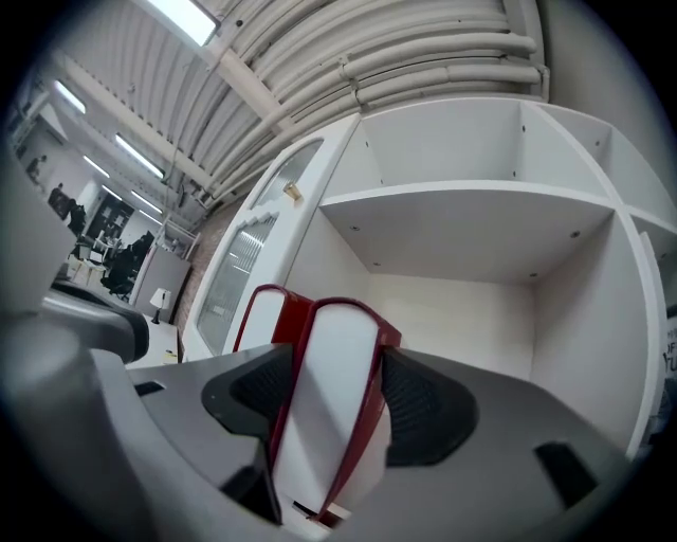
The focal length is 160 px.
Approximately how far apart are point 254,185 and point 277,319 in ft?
6.658

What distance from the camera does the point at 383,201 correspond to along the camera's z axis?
0.174 m

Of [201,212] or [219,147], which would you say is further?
[201,212]

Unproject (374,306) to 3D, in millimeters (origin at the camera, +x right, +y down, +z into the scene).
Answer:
(82, 84, 356)

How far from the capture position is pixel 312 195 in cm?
20.9

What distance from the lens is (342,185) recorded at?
264 millimetres

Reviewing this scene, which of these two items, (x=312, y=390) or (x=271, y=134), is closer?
(x=312, y=390)

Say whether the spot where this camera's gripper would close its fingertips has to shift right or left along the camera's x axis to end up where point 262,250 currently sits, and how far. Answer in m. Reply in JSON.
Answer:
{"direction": "left", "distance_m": 0.098}

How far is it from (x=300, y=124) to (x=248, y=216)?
40.40 inches

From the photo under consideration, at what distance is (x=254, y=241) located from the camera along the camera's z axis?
0.258 metres

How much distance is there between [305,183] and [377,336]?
24.2 centimetres

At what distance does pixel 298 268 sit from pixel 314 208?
87mm

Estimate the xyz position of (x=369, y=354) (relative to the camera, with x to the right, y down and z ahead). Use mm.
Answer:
(17, 46, 81)

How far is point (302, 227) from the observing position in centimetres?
19.6

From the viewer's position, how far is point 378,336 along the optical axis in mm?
83

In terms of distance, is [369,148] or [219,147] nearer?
[369,148]

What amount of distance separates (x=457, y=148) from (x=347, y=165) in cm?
30.1

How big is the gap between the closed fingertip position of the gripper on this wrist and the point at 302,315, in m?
0.035

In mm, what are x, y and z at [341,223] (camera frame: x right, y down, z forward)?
(3, -71, 240)

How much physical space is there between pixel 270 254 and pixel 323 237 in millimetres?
80

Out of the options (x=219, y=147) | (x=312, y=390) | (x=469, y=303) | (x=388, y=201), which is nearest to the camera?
(x=312, y=390)

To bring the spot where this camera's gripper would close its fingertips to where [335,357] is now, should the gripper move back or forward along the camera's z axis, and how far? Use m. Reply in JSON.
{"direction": "back", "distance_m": 0.020}

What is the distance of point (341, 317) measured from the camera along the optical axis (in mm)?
94

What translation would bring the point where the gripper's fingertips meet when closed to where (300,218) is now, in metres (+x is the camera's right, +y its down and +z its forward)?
(-0.042, -0.119, 0.089)

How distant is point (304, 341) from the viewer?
98mm

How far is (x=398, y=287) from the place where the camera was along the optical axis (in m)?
0.348

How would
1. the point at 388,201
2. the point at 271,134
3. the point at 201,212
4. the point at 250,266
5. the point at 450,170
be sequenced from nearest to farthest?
the point at 388,201, the point at 250,266, the point at 450,170, the point at 271,134, the point at 201,212
